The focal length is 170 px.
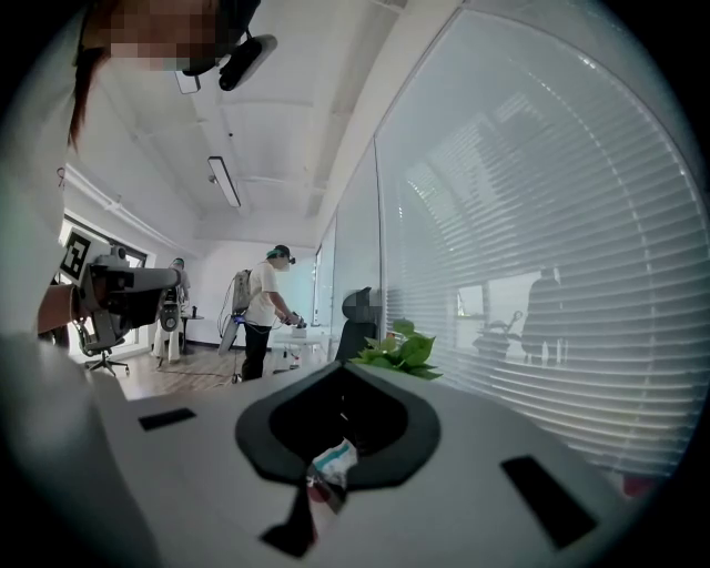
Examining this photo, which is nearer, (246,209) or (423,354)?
(423,354)

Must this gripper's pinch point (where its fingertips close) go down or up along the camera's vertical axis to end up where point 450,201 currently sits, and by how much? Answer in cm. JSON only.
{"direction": "up", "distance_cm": 33.4}

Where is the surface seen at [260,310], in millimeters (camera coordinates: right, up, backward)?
(-833, -249, -1465)

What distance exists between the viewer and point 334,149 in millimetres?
2239

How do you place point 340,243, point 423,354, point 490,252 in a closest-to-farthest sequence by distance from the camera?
point 423,354
point 490,252
point 340,243

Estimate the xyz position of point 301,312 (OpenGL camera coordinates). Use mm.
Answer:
(-1058, -639, -3634)

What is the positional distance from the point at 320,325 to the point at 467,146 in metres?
2.64

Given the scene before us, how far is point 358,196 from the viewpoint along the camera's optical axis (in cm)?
134.2

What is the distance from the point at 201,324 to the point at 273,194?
10.782 ft

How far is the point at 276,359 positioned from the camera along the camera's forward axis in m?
2.88

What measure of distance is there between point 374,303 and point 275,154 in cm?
284.6

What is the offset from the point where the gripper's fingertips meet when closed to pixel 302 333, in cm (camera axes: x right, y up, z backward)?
(-45.6, -44.4, -150.0)

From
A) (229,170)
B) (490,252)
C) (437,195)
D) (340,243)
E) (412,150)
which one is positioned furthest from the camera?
(229,170)

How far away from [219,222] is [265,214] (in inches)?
46.65

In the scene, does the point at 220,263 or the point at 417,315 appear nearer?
the point at 417,315

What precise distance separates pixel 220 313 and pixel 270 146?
3.39 metres

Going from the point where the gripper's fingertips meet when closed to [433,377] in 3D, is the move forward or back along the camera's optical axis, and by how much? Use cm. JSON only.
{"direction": "forward", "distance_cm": 18.0}

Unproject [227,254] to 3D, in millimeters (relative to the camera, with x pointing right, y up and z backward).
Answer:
(-2786, 672, -3369)

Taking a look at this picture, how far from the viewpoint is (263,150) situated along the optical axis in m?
2.07

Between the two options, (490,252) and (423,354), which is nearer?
(423,354)

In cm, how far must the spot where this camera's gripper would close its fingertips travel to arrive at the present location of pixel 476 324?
46.5

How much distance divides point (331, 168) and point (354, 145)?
1.29 m

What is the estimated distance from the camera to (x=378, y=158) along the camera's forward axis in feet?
3.31

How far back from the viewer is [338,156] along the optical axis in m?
2.19

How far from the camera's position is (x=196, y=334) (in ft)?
9.59

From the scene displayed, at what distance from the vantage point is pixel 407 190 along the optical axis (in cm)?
71.7

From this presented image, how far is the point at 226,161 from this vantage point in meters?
2.09
